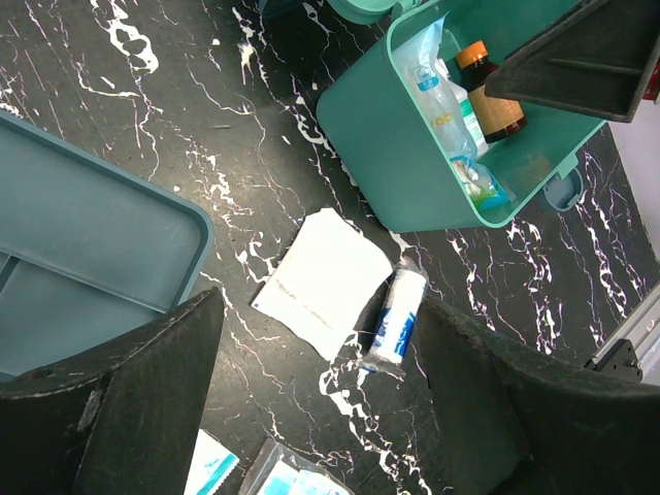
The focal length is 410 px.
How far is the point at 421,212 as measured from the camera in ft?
1.055

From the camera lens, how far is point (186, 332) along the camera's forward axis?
112 millimetres

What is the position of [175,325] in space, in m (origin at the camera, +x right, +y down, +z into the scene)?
(-0.039, 0.020, 0.107)

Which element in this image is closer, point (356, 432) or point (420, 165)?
point (420, 165)

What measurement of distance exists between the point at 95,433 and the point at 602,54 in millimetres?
264

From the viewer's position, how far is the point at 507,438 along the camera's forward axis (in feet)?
0.249

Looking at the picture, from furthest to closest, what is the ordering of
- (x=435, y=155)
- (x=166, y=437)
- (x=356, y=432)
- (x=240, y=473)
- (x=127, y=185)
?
(x=356, y=432), (x=240, y=473), (x=127, y=185), (x=435, y=155), (x=166, y=437)

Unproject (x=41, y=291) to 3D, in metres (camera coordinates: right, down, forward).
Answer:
(-0.189, 0.028, 0.269)

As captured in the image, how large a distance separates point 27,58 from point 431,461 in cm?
48.4

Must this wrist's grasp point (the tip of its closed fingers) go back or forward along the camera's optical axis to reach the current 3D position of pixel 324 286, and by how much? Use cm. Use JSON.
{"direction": "forward", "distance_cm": 19.1}

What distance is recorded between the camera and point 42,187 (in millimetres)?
271

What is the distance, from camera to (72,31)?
0.928 ft

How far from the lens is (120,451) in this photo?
7.7 centimetres

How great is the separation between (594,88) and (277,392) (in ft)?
0.996

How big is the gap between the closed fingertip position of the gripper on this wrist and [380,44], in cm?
18.4

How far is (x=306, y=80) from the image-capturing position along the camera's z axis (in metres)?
0.360

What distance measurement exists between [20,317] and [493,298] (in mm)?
433

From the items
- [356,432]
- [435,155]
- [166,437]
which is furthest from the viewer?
[356,432]

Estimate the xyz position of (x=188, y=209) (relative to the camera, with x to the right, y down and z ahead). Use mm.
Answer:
(-97, -29, 292)

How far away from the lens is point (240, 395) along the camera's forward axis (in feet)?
1.070

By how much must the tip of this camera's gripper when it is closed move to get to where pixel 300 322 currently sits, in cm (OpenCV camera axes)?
(-1.7, 4.2, 19.6)

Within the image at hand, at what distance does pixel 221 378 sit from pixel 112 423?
259mm

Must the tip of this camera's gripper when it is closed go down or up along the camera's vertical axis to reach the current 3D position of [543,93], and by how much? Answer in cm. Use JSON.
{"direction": "up", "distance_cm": 10.8}

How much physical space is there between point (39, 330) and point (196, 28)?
25.3cm

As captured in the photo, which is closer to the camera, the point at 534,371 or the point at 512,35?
the point at 534,371

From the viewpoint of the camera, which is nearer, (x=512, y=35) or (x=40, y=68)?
(x=40, y=68)

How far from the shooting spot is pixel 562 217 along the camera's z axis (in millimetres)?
508
